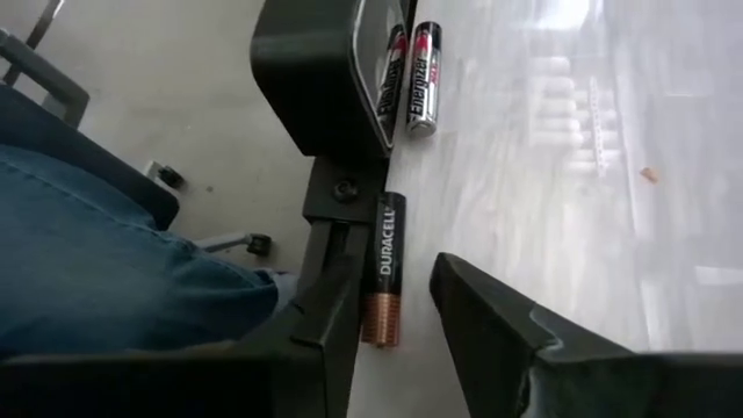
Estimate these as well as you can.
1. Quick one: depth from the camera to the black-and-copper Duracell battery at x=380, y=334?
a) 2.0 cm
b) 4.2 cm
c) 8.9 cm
c)
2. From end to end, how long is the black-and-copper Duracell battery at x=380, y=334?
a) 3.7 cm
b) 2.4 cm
a)
